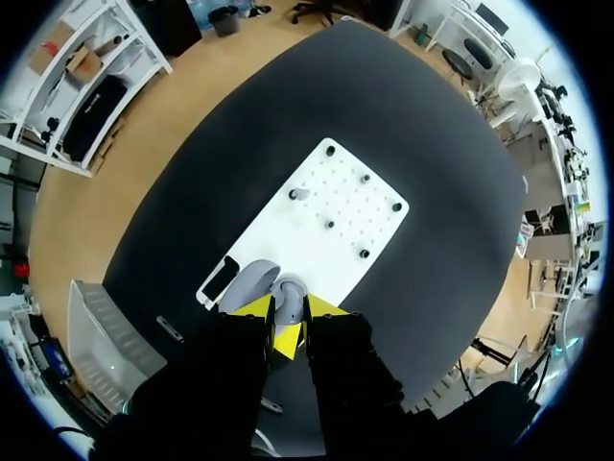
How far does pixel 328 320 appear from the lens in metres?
0.09

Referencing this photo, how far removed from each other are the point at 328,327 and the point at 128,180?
1606 mm

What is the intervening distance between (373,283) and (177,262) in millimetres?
289

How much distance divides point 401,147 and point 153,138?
4.951 ft

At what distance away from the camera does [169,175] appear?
277 millimetres

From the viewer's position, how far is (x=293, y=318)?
10.3cm

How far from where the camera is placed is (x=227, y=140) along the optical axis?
27.9 cm

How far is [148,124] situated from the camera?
109.5 cm

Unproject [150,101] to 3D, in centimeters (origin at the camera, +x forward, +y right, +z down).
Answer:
(111.1, -118.8, -99.9)

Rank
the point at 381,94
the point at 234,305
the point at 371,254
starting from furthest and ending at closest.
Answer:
the point at 381,94, the point at 371,254, the point at 234,305

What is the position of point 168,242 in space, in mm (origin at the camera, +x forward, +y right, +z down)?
(268, -196, 29)

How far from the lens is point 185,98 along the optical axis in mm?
1106

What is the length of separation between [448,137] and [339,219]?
0.929 feet

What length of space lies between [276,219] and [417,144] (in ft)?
0.86

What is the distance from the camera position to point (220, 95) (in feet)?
3.62

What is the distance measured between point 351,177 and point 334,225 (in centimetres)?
7.1

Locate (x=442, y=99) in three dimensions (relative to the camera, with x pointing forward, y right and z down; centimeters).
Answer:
(28.8, 31.6, -26.7)

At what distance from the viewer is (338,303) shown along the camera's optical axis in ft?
0.83

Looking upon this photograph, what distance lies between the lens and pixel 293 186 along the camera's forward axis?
0.27m

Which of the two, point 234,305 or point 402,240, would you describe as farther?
point 402,240

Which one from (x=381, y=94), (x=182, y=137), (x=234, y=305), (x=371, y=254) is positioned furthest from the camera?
(x=182, y=137)

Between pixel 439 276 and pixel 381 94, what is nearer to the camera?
pixel 439 276
